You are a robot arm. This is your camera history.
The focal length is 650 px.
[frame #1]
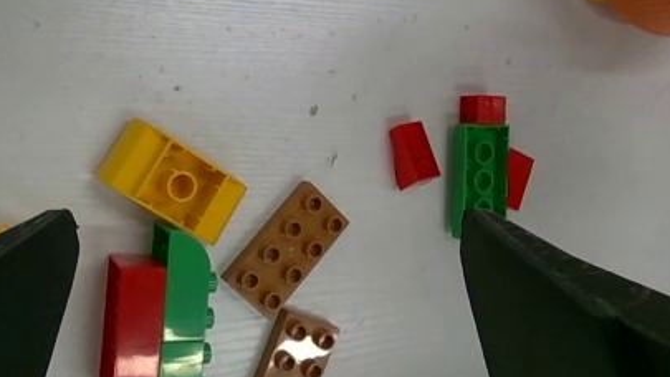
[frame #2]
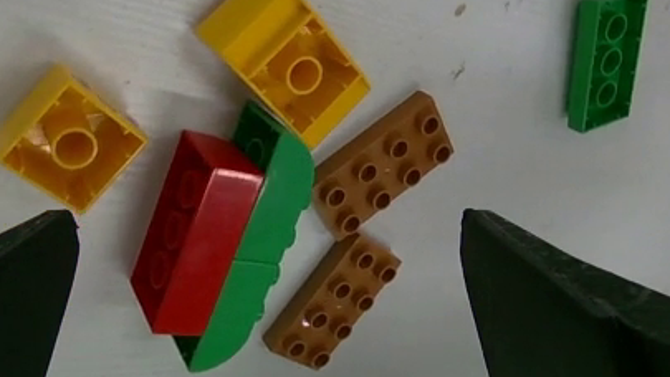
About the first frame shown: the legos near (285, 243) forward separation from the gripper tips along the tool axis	3.3 inches.
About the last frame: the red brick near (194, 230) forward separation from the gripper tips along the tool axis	1.2 inches.
